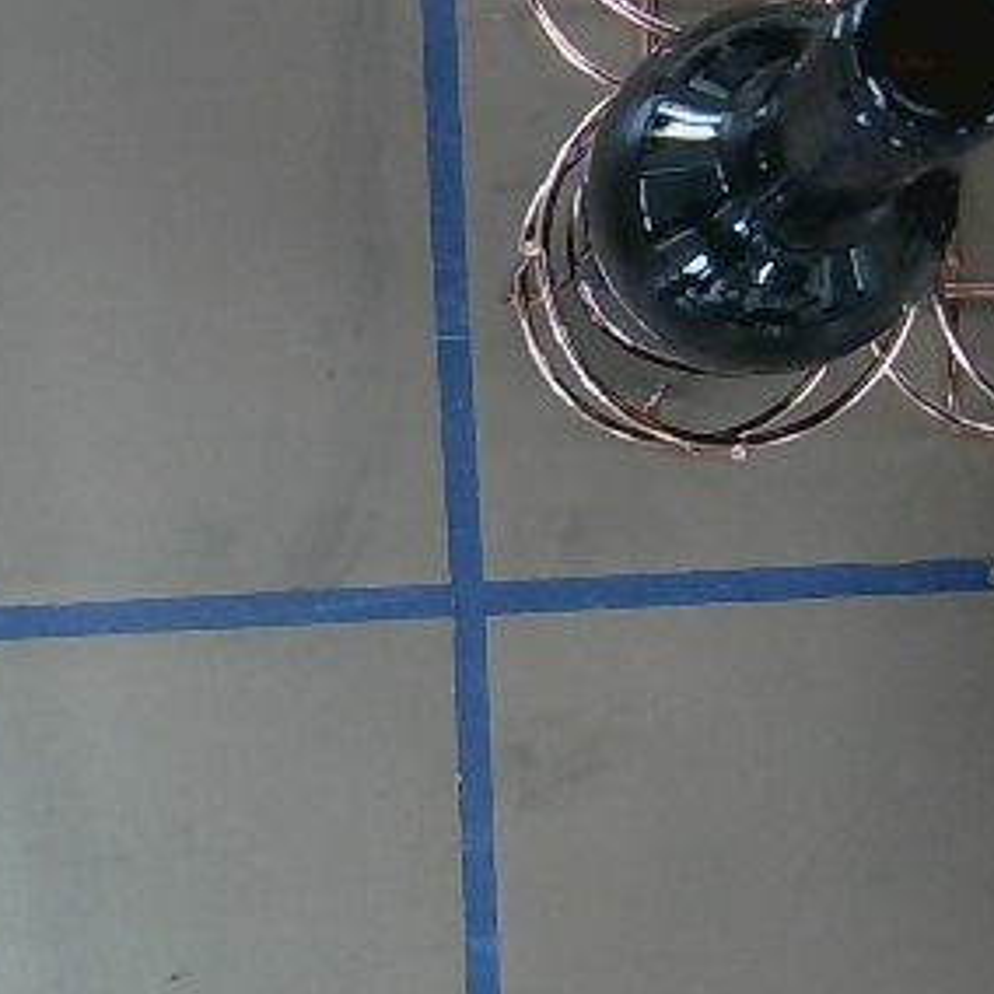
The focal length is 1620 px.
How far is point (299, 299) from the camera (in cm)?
47.0
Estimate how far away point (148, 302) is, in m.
0.47
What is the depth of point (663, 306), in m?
0.31
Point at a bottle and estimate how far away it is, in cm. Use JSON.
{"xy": [771, 183], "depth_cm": 27.6}
